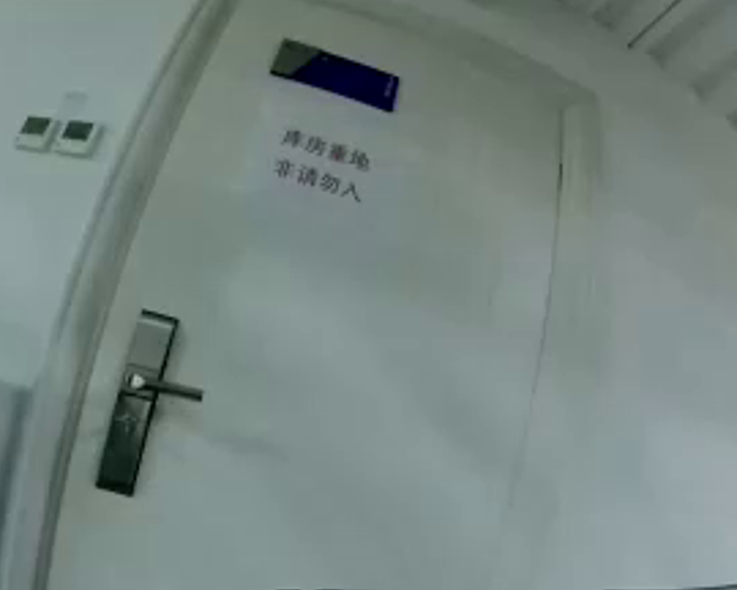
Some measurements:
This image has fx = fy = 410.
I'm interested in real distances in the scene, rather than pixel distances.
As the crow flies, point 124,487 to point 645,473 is 46.2 inches.
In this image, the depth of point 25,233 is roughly 26.1 inches.
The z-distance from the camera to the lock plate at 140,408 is 24.1 inches.
